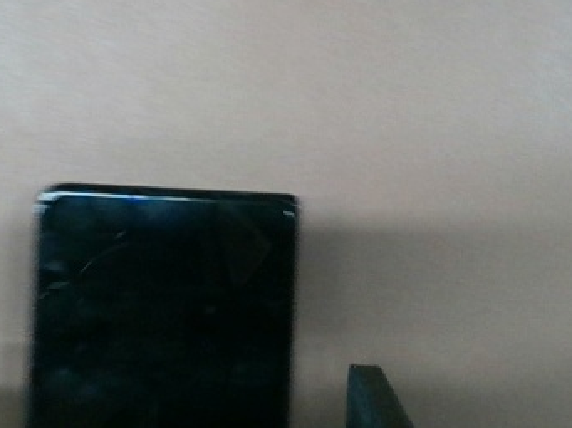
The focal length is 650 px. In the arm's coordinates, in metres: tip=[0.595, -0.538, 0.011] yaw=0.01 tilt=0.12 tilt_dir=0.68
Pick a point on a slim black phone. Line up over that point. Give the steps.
Slim black phone: pixel (158, 363)
Going straight down, the gripper lands at: (157, 379)
Gap right in the picture ≈ 0.001 m
Gap up in the picture ≈ 0.005 m
Picture right, in the arm's axes = (cos(yaw), sin(yaw)) = (cos(0.01), sin(0.01)) = (1.000, 0.010)
Picture up, in the arm's axes = (-sin(yaw), cos(yaw)) = (-0.010, 1.000)
Move = gap right × picture right + gap up × picture up = 0.001 × (1.000, 0.010) + 0.005 × (-0.010, 1.000) = (0.001, 0.005) m
New position = tip + move = (0.595, -0.538) + (0.001, 0.005) = (0.596, -0.533) m
Distance to move = √(0.001² + 0.005²) = 0.005 m
Already lined up (within 0.02 m)? 0.005 < 0.02, so yes
